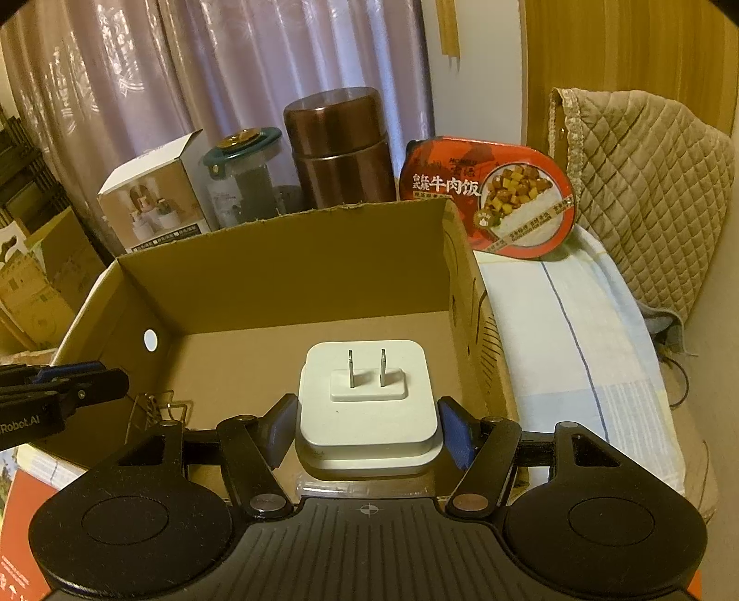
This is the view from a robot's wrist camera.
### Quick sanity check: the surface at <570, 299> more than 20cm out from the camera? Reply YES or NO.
YES.

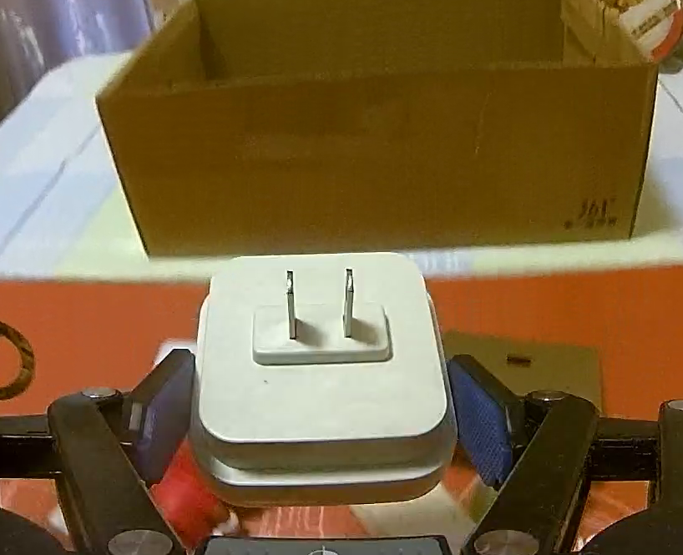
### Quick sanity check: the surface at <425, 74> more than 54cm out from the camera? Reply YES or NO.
NO.

